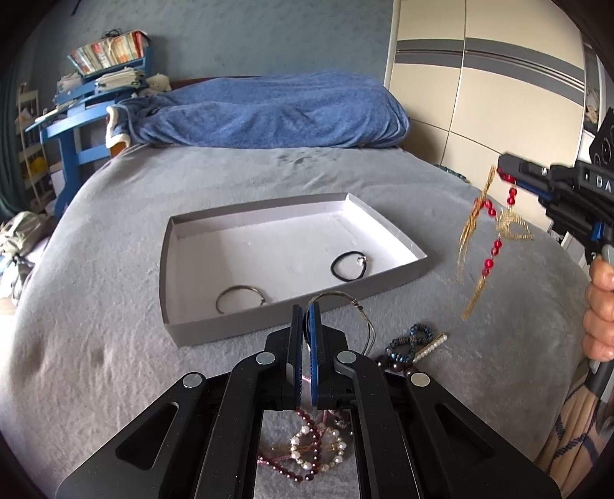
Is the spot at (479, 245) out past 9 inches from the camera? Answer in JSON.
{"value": true}
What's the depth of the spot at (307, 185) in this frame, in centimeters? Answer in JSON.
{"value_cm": 51.5}
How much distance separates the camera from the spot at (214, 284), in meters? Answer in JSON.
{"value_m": 0.244}
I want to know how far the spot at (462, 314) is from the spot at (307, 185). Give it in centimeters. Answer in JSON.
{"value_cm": 40.7}
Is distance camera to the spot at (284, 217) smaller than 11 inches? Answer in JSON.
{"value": false}
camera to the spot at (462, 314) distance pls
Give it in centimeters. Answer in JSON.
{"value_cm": 23.6}
